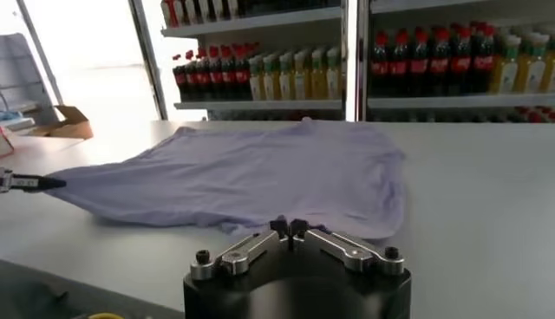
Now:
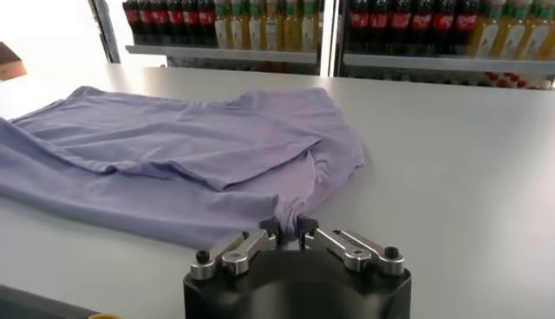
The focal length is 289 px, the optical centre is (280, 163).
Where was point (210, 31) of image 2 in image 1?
[245, 87]
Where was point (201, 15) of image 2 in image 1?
[238, 74]
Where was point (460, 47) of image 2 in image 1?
[481, 85]
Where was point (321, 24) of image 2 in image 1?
[344, 74]
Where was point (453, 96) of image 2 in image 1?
[468, 133]
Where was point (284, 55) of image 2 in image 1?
[312, 103]
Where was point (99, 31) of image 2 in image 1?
[153, 93]
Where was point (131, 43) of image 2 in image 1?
[178, 101]
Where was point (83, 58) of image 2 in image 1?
[137, 115]
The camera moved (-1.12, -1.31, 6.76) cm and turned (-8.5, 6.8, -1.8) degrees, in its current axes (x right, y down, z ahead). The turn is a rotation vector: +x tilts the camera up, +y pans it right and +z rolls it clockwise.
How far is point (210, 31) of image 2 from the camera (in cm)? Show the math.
Match in image 1: (245, 87)
Lens distortion: small
With the camera's turn undone = (245, 87) rotated by (8.5, -6.8, 1.8) degrees = (210, 35)
Shift in y = 35 − 31 = 4 px, too small to triangulate
Depth ≈ 121.3 cm
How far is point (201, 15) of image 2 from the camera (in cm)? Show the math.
Match in image 1: (238, 74)
Lens distortion: small
With the camera's turn undone = (238, 74) rotated by (8.5, -6.8, 1.8) degrees = (202, 19)
Shift in y = 19 − 15 = 4 px, too small to triangulate
Depth ≈ 117.5 cm
